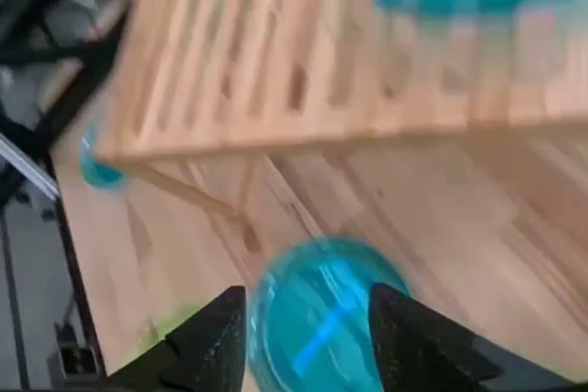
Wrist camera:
distance from fingertips to the teal plate @ 326,336: 26.0 cm
